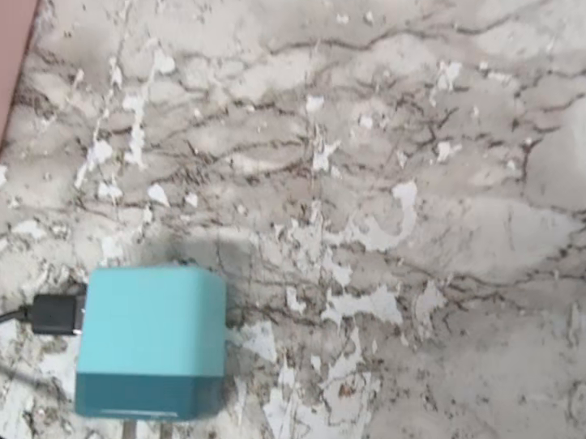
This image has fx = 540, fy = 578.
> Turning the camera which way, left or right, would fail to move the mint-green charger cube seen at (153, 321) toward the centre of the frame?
right
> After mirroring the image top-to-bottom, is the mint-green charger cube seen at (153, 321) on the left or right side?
left
